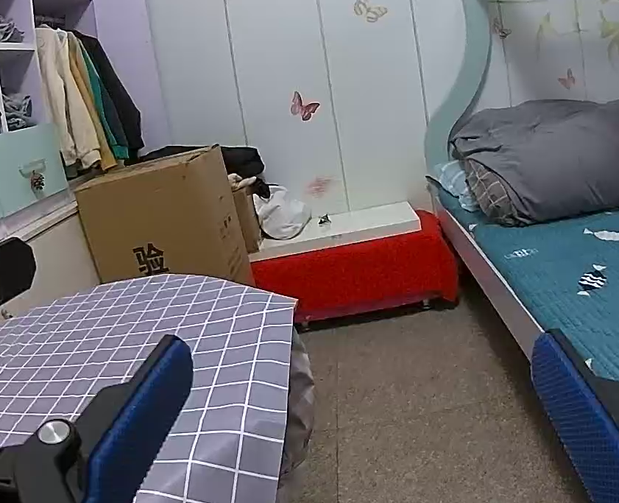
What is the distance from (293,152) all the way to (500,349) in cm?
117.1

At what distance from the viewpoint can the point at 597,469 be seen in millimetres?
72

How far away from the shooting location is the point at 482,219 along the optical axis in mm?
1450

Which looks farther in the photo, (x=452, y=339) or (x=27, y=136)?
(x=452, y=339)

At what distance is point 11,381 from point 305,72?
1674 mm

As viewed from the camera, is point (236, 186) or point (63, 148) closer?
point (63, 148)

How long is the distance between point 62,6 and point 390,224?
5.568 ft

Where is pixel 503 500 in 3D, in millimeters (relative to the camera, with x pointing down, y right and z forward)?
(602, 435, 885)

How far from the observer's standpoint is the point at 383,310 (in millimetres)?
1905

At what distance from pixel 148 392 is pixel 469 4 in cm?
202.2

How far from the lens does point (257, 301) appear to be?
1.874ft

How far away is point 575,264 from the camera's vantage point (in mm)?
1007

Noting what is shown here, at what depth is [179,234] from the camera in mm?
1341

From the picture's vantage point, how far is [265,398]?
39.2 cm

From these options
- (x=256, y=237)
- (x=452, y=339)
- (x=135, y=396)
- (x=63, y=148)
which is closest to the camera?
(x=135, y=396)

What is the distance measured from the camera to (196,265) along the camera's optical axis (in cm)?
137.8

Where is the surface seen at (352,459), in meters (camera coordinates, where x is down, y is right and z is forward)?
(0.574, 0.105, 1.155)

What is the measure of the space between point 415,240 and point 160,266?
0.924 meters

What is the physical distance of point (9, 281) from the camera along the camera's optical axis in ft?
0.401

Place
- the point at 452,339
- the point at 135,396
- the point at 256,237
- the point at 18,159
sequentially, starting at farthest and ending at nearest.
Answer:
the point at 256,237
the point at 452,339
the point at 18,159
the point at 135,396

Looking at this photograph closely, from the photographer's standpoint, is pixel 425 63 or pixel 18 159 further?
pixel 425 63

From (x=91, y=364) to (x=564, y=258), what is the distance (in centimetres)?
109.2

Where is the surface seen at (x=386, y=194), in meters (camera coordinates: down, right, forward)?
(-0.251, 0.339, 1.985)
